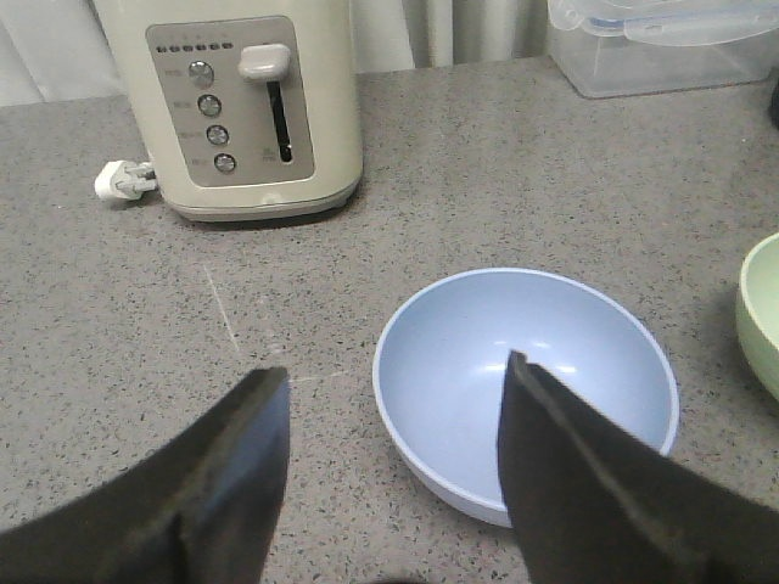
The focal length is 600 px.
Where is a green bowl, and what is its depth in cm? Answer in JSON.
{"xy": [758, 282], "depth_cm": 32.7}
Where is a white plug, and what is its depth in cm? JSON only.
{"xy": [123, 179], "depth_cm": 45.5}
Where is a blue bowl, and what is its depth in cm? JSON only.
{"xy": [447, 341], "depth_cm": 32.5}
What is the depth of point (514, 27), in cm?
63.0
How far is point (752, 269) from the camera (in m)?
0.320
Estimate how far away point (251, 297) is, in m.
0.392
